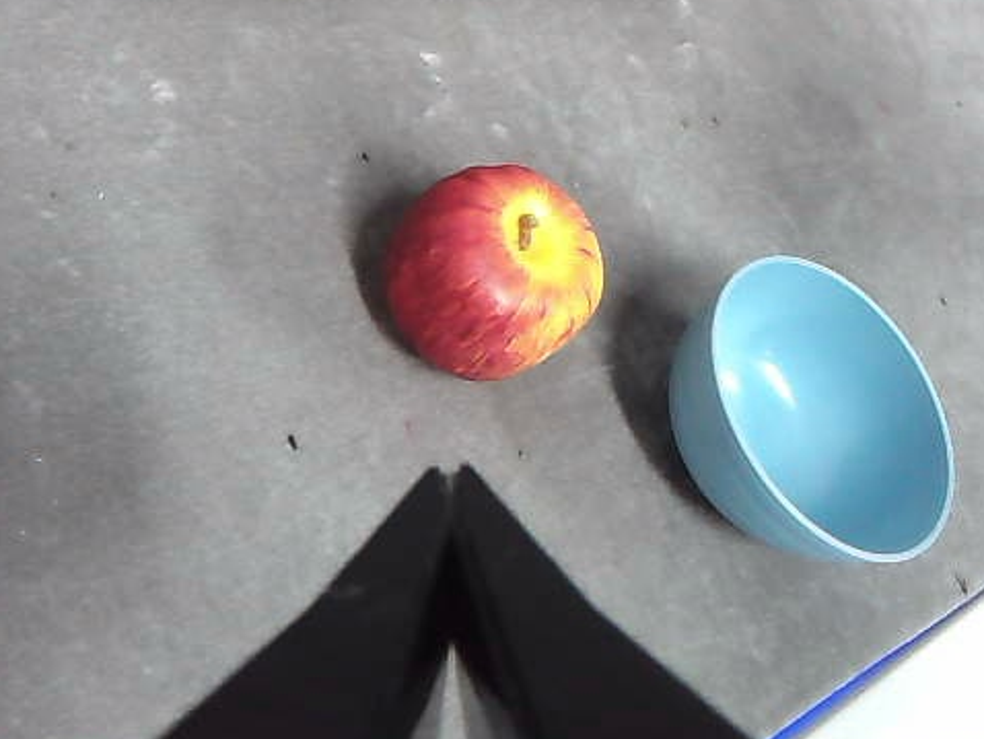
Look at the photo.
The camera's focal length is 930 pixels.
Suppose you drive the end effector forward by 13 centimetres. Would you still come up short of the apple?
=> yes
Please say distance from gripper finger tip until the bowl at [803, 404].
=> 33.7 centimetres
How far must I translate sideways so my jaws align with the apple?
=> 1.2 centimetres to the right
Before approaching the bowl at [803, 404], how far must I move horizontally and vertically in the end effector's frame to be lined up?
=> 15.7 centimetres to the right / 13.4 centimetres down
